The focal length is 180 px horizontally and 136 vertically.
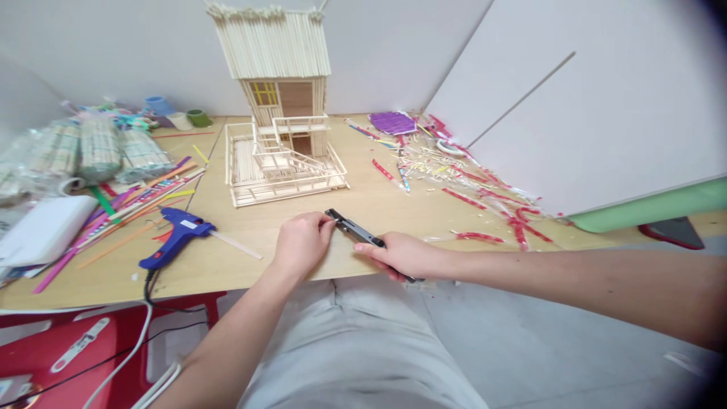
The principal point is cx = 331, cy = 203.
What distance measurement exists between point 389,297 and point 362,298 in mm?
54

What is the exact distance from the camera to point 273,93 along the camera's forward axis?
301mm

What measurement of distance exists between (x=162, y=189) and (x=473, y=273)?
522mm

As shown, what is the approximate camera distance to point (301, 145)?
0.468m

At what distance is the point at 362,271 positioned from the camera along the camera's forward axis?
28.1cm

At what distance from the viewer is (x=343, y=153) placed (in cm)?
46.3

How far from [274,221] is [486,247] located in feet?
1.269

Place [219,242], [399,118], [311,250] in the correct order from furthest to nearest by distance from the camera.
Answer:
[399,118] > [219,242] > [311,250]

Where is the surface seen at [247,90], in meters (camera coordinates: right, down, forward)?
(-0.134, -0.239, 0.282)

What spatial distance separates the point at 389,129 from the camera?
1.768 feet

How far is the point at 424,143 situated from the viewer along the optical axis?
1.708ft

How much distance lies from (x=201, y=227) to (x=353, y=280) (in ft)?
1.147

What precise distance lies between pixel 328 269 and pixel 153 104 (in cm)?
64.5

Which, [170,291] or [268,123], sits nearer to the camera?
[170,291]

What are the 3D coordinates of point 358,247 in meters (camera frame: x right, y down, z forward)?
(0.038, 0.085, 0.261)

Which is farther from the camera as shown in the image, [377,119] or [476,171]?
[377,119]

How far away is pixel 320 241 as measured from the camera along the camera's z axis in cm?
24.7

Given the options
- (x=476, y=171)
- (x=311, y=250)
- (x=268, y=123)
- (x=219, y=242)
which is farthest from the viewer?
(x=476, y=171)

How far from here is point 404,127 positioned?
0.543m

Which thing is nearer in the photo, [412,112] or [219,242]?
[219,242]

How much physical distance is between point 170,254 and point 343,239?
0.270 m

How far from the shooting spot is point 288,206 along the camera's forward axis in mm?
359

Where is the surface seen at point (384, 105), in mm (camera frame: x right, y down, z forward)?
(182, -450, 616)
